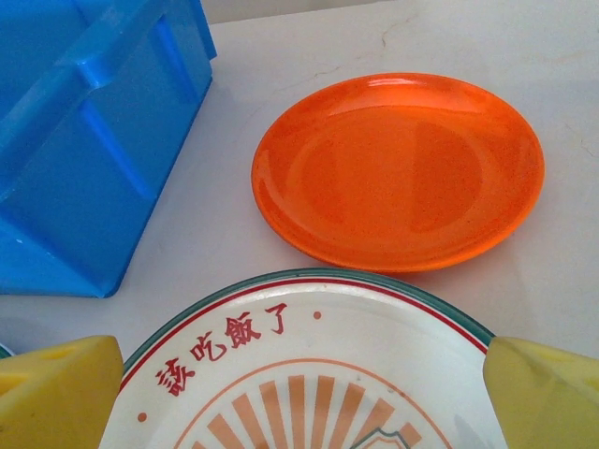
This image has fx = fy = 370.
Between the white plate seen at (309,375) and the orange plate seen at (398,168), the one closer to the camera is the white plate.
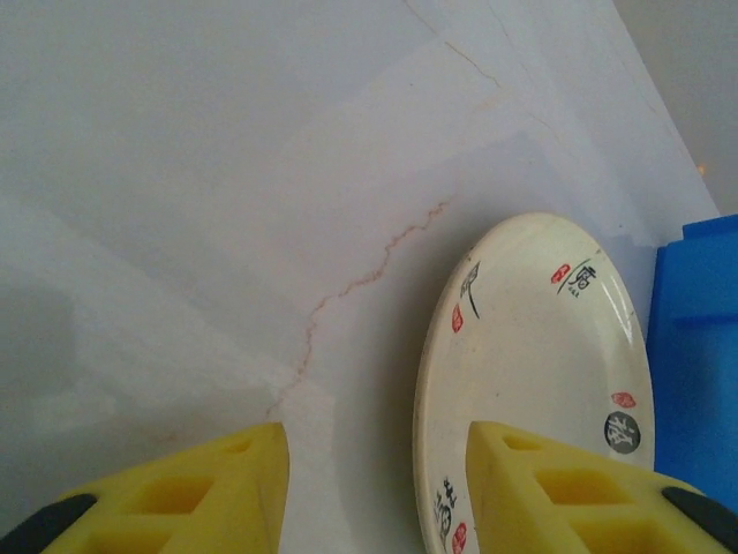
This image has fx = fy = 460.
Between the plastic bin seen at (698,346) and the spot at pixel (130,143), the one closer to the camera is the spot at pixel (130,143).
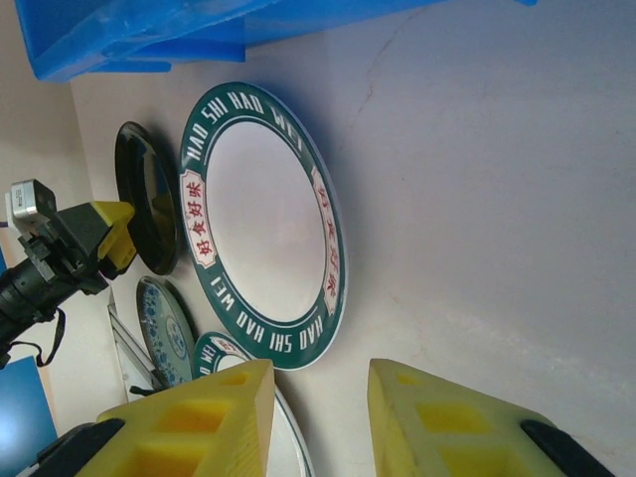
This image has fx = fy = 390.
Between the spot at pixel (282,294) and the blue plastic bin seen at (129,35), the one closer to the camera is the blue plastic bin seen at (129,35).
